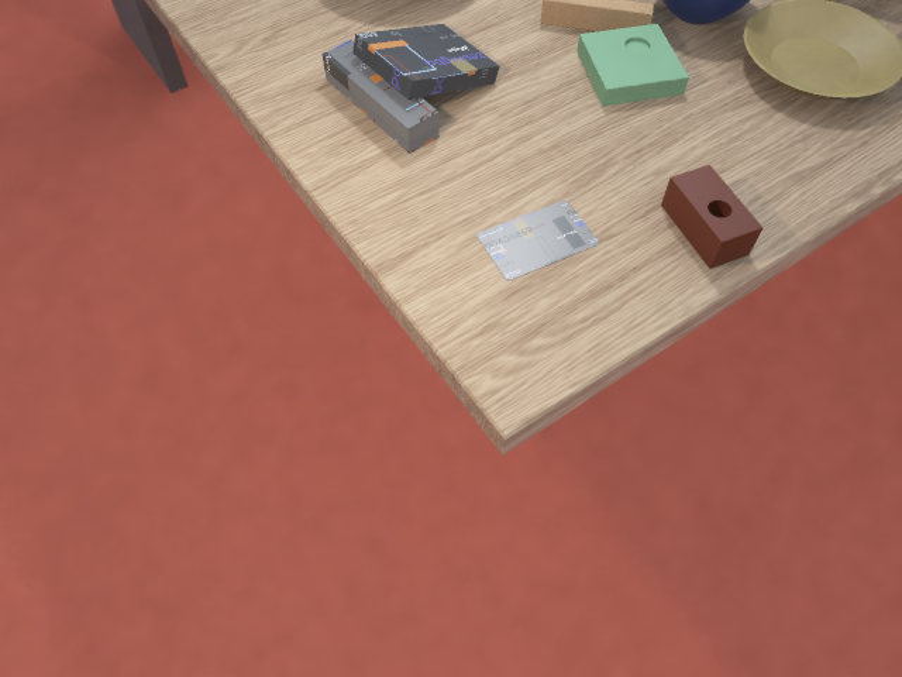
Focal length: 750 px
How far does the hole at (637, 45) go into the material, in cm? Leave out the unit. 0.4
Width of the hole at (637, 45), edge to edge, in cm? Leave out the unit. 2.5
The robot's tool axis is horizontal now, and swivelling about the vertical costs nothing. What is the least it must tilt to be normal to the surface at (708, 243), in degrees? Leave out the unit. 0
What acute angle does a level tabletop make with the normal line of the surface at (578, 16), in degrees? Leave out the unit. 0
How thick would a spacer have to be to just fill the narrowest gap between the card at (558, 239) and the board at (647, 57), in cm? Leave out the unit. 12.7
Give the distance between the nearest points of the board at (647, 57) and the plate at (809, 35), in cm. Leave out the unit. 6.3
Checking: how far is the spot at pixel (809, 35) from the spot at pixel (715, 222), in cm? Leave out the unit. 31.2
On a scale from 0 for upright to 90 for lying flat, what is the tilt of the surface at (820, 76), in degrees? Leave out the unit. 90
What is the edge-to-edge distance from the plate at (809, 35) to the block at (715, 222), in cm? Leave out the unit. 14.3
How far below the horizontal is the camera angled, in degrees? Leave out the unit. 57
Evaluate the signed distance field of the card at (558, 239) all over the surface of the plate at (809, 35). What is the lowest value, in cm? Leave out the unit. 23.5
